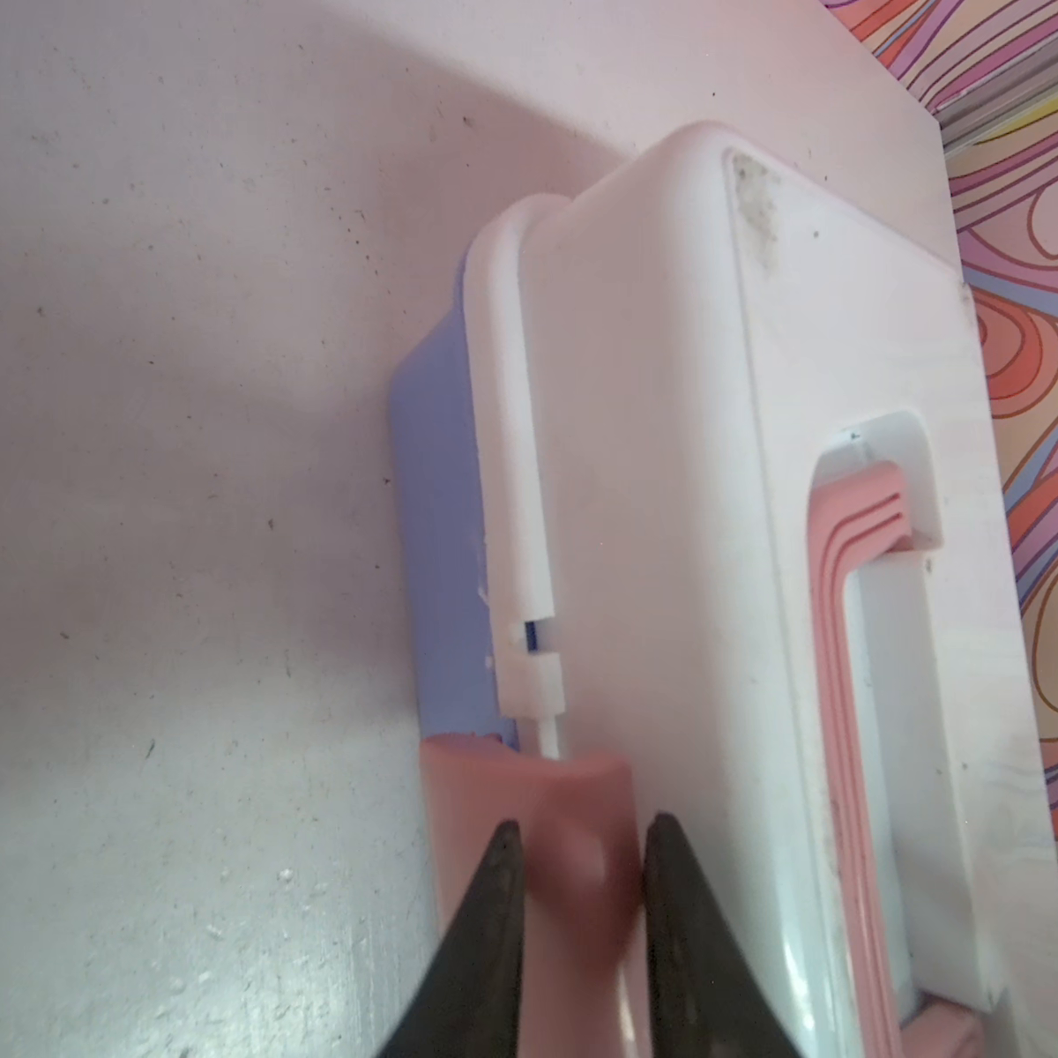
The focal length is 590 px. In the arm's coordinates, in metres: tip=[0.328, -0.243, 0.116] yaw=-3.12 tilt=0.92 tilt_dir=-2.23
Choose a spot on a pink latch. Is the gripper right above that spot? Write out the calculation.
Pink latch: at (533, 787)
Spot straight below the gripper: (578, 861)
Gap right in the picture ≈ -0.005 m
Gap up in the picture ≈ 0.010 m
Picture right, in the arm's axes = (cos(yaw), sin(yaw)) = (cos(-3.12), sin(-3.12)) = (-1.000, -0.022)
Picture up, in the arm's axes = (-sin(yaw), cos(yaw)) = (0.022, -1.000)
Move = gap right · picture right + gap up · picture up = -0.005 · (-1.000, -0.022) + 0.010 · (0.022, -1.000) = (0.005, -0.010) m
Goal = tip + move = (0.328, -0.243) + (0.005, -0.010) = (0.333, -0.253) m
Distance to move = √(0.005² + (-0.010)²) = 0.011 m
Lined up (within 0.02 m)? 0.011 < 0.02, so yes
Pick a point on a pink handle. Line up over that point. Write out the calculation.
Pink handle: at (838, 596)
Spot straight below the gripper: (578, 861)
Gap right in the picture ≈ 0.048 m
Gap up in the picture ≈ 0.040 m
Picture right, in the arm's axes = (cos(yaw), sin(yaw)) = (cos(-3.12), sin(-3.12)) = (-1.000, -0.022)
Picture up, in the arm's axes = (-sin(yaw), cos(yaw)) = (0.022, -1.000)
Move = gap right · picture right + gap up · picture up = 0.048 · (-1.000, -0.022) + 0.040 · (0.022, -1.000) = (-0.047, -0.041) m
Goal = tip + move = (0.328, -0.243) + (-0.047, -0.041) = (0.281, -0.284) m
Distance to move = √((-0.047)² + (-0.041)²) = 0.062 m
Lined up before the move (within 0.02 m)? 0.062 ≥ 0.02, so no
